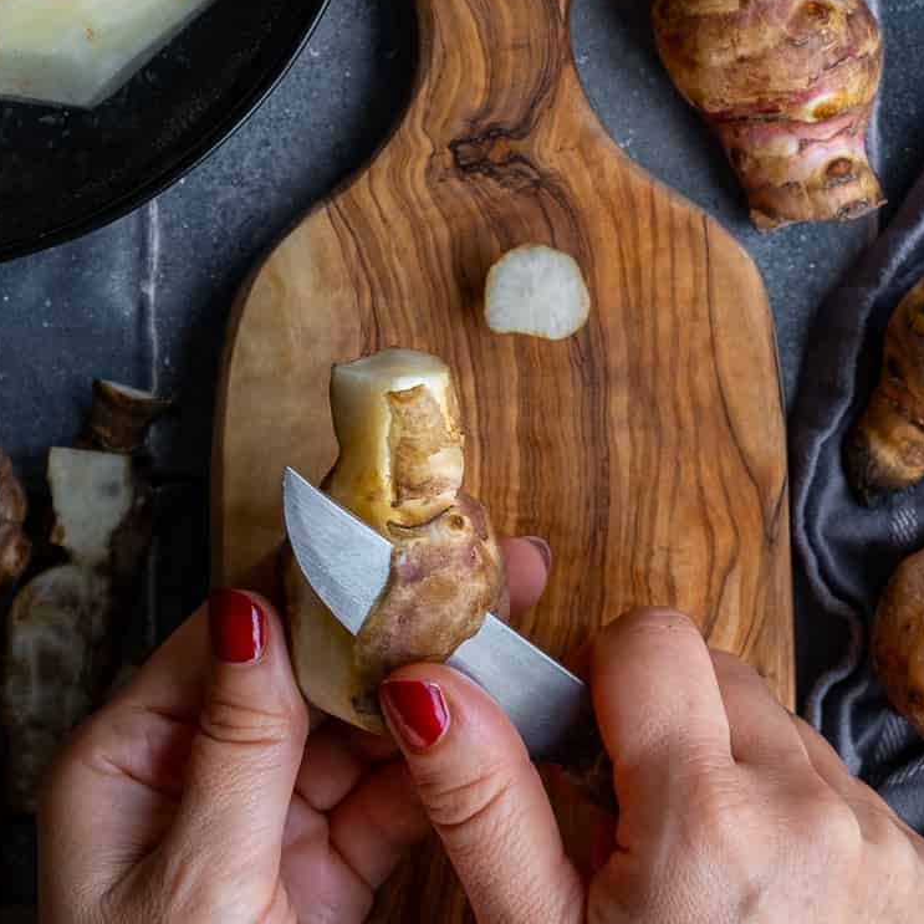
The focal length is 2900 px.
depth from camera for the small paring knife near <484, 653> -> 582 millimetres.
